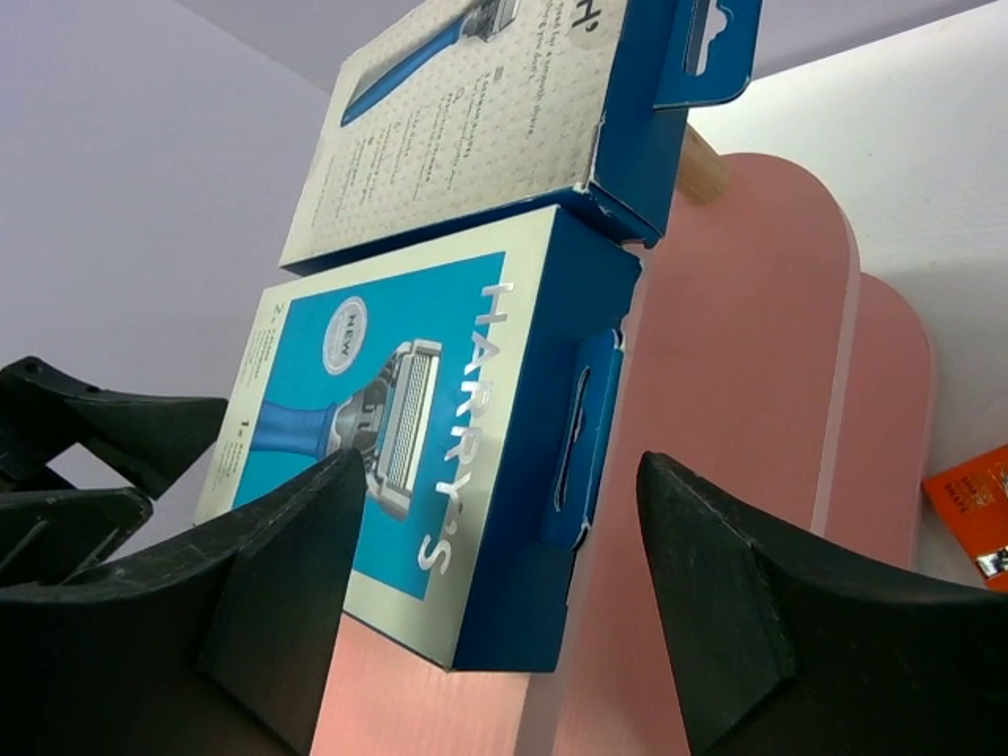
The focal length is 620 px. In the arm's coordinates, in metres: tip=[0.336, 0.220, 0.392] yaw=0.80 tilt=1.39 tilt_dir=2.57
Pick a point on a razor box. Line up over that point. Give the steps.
Razor box: pixel (457, 358)
Going straight down, the gripper lands at: (488, 454)
Error right in the picture ~ -0.007 m
Error up in the picture ~ 0.027 m
Picture right, in the arm's axes = (cos(yaw), sin(yaw)) = (cos(0.80), sin(0.80)) = (0.697, 0.717)
Picture up, in the arm's axes = (-sin(yaw), cos(yaw)) = (-0.717, 0.697)
Move = error right * picture right + error up * picture up = -0.007 * (0.697, 0.717) + 0.027 * (-0.717, 0.697) = (-0.024, 0.014) m
New position = tip + move = (0.336, 0.220) + (-0.024, 0.014) = (0.312, 0.234) m
Length of the move = sqrt((-0.024)**2 + 0.014**2) = 0.028 m
Lined up before moving (within 0.02 m)? 0.028 >= 0.02, so no
